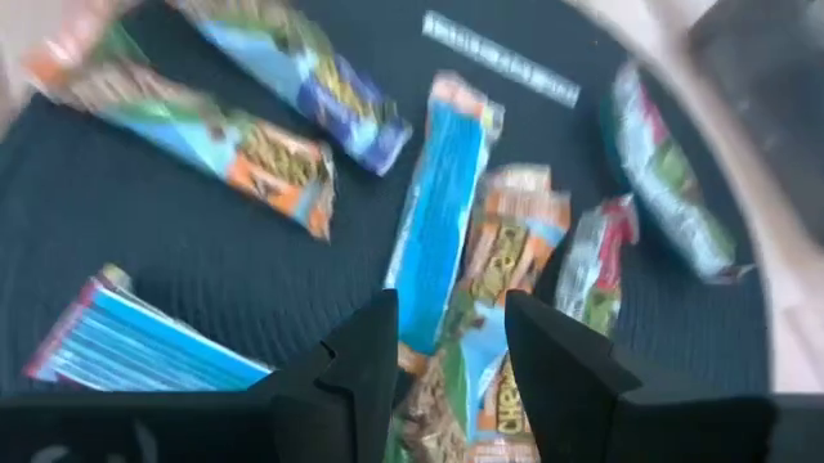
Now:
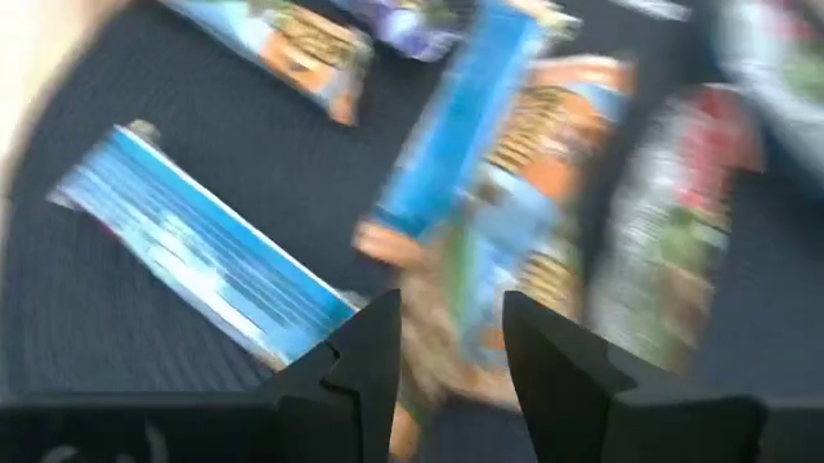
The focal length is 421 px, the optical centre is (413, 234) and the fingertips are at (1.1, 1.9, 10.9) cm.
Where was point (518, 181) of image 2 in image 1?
[492, 309]
